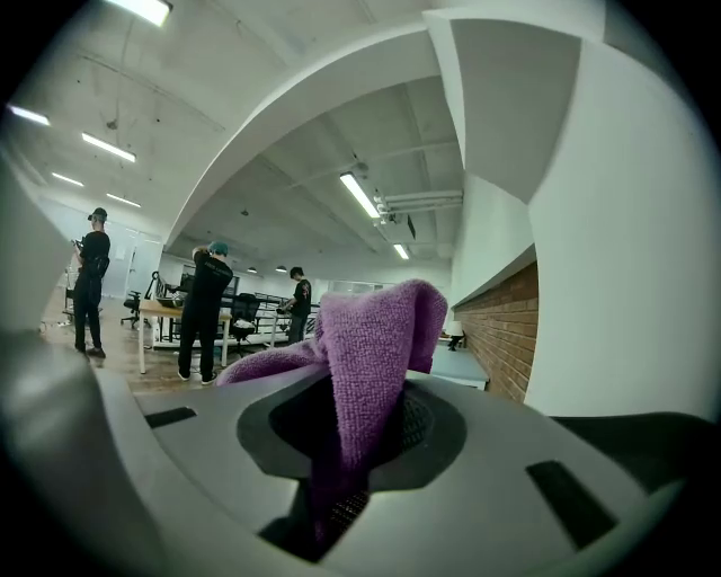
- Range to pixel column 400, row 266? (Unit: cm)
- 487.3 cm
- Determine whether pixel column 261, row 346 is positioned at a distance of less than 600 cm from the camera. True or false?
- true
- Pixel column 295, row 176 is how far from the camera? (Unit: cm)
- 264.0 cm
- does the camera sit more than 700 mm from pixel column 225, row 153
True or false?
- true
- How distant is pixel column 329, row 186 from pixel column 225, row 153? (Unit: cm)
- 216.9 cm
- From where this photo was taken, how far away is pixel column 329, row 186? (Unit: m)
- 2.865 m
